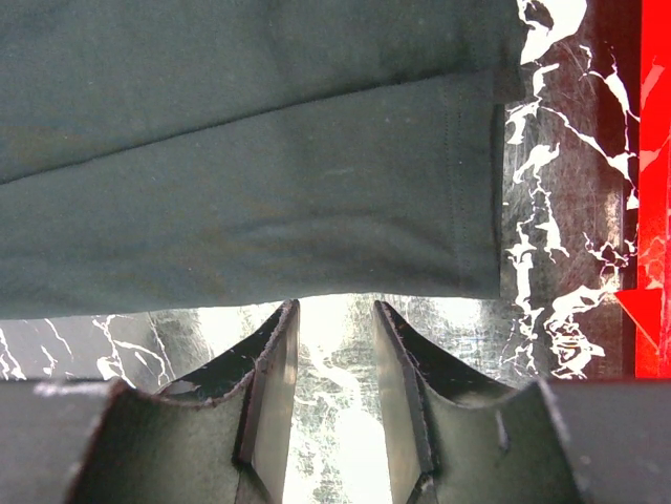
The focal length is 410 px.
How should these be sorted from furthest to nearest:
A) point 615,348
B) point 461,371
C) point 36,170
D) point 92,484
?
point 36,170 > point 615,348 > point 461,371 > point 92,484

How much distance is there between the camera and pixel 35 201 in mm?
257

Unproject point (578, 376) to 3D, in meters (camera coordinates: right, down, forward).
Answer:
(0.132, 0.066, 0.225)

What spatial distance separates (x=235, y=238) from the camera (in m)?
0.237

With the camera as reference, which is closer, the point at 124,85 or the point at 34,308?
the point at 124,85

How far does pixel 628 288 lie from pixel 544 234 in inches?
1.98

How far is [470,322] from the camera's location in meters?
0.227

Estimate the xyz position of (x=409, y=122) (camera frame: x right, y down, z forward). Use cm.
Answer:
(3.3, -6.4, 19.5)

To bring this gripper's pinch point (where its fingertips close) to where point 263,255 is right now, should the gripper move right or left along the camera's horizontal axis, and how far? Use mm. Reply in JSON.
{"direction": "left", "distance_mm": 42}

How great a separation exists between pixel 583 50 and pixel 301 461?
0.968 ft

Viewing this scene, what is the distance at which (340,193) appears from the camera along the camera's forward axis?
21.5 centimetres

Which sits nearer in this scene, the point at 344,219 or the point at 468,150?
the point at 468,150

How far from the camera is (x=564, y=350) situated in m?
0.221

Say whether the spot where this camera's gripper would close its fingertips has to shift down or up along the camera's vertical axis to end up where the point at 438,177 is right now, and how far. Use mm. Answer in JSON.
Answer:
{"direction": "up", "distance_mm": 58}

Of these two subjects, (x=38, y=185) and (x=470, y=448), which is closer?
(x=470, y=448)

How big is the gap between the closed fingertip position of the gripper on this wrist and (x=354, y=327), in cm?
9.8

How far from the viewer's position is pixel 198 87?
21.0 centimetres

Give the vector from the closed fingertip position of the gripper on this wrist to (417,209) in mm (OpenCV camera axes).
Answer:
(42, -43, 60)

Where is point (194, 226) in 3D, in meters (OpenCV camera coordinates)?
(-0.085, -0.018, 0.240)

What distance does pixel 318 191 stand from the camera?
8.56 inches

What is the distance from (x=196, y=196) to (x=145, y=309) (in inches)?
3.50

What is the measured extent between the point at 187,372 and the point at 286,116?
18.9 cm

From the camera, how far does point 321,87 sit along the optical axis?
0.650 ft

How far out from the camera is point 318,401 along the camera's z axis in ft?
0.888

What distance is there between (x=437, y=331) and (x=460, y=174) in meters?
0.089

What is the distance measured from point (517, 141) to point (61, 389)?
0.198 m

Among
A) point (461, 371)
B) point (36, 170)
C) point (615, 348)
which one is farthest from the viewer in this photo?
point (36, 170)
